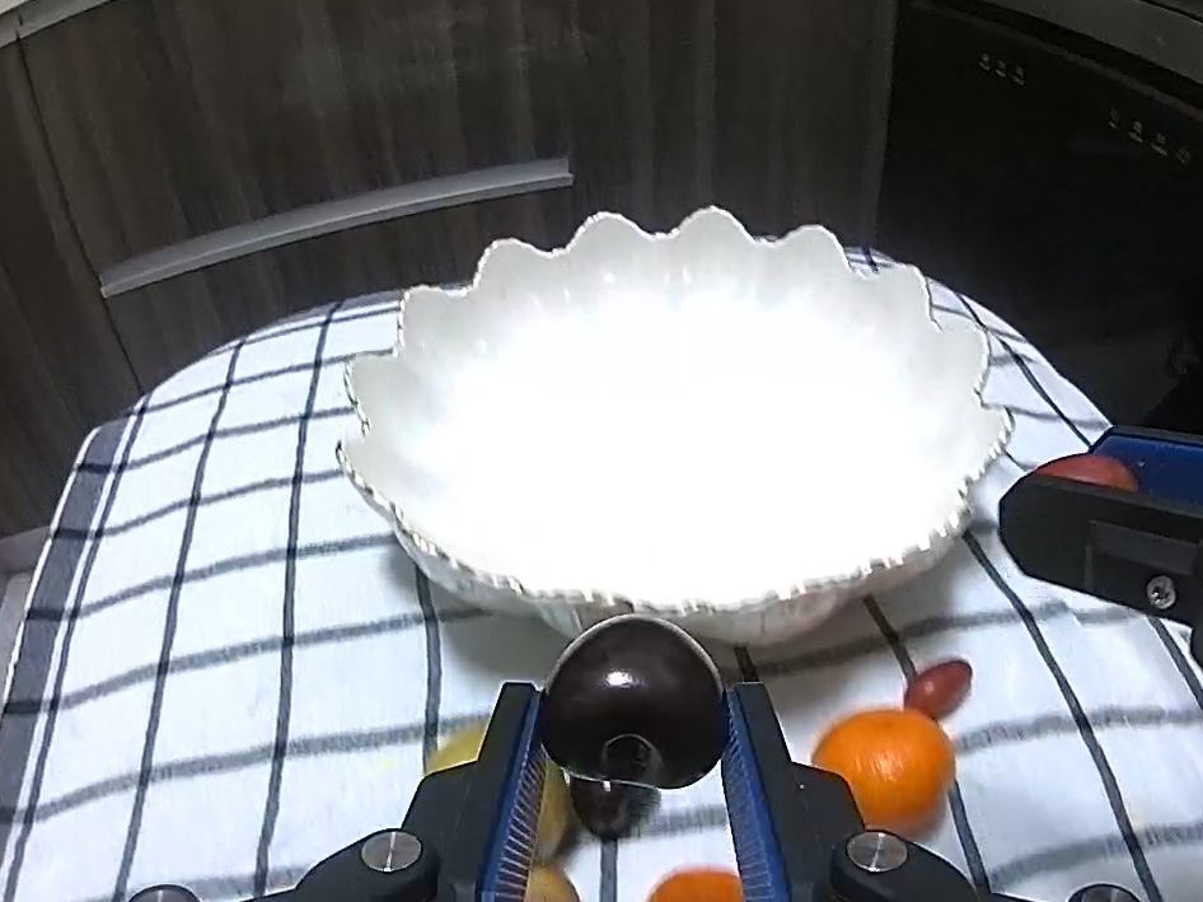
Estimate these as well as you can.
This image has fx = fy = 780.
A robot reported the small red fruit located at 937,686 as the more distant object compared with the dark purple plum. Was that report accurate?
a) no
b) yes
b
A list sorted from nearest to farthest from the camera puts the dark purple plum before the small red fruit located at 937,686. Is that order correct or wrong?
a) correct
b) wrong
a
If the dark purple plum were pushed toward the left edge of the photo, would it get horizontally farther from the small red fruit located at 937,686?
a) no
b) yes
b
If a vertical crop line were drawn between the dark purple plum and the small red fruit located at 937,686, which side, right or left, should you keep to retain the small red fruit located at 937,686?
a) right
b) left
a
